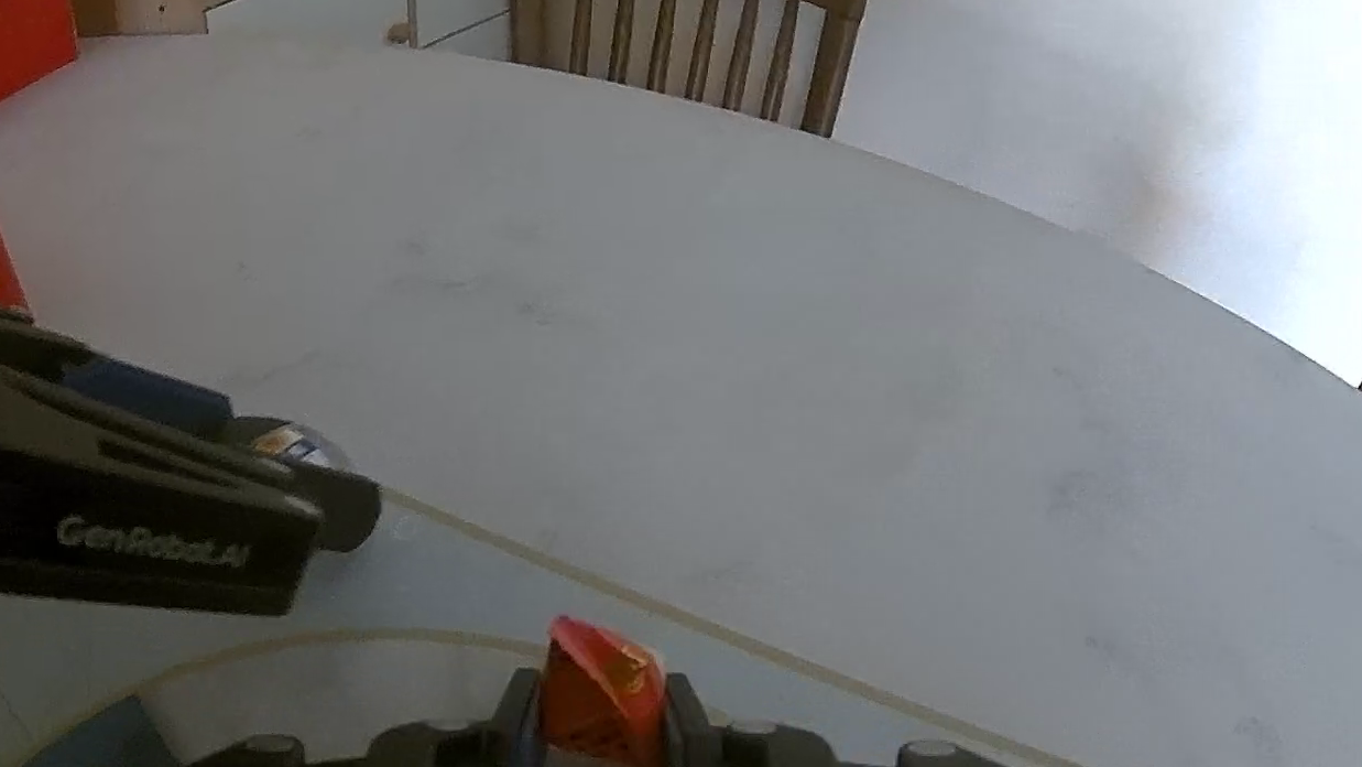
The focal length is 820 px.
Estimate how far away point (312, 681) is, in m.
0.18
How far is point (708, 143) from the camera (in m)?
0.37
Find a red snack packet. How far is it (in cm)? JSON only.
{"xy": [599, 679], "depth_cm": 12.3}
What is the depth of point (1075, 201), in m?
0.87
